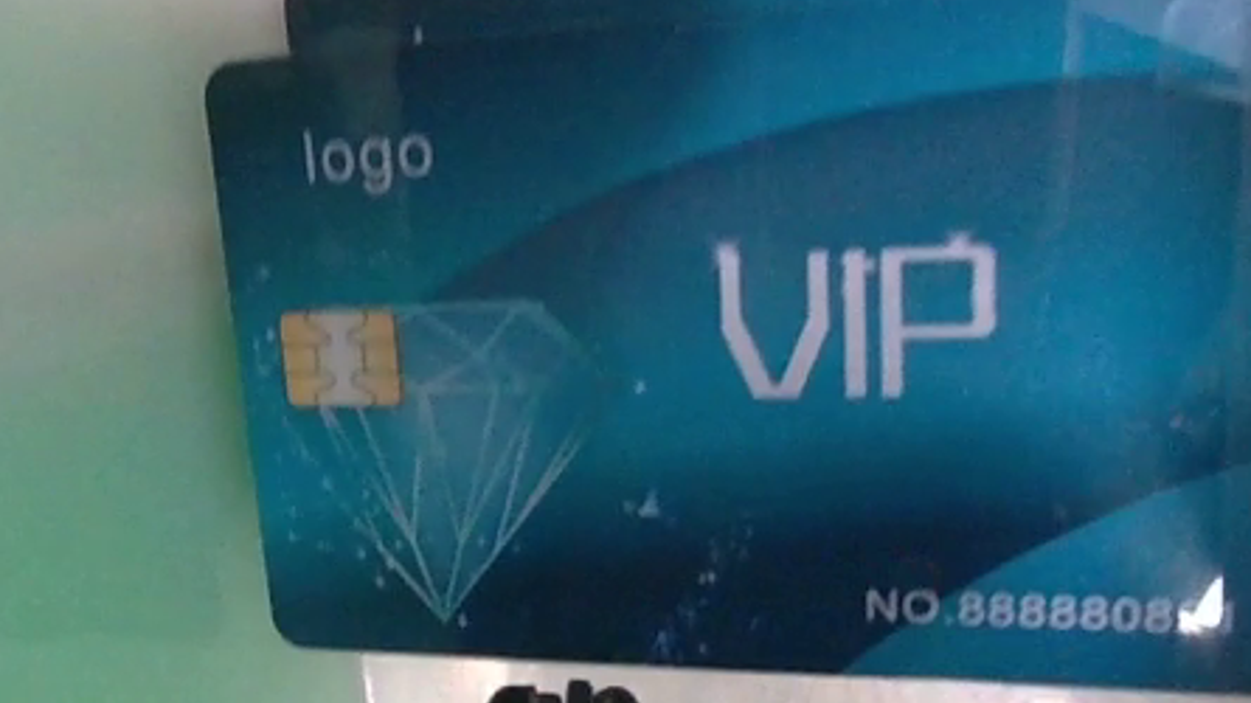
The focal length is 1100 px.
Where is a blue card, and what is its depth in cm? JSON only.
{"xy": [872, 333], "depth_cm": 8.4}
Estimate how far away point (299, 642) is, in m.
0.10
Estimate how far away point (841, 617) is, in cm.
9.0
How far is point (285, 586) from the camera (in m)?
0.10
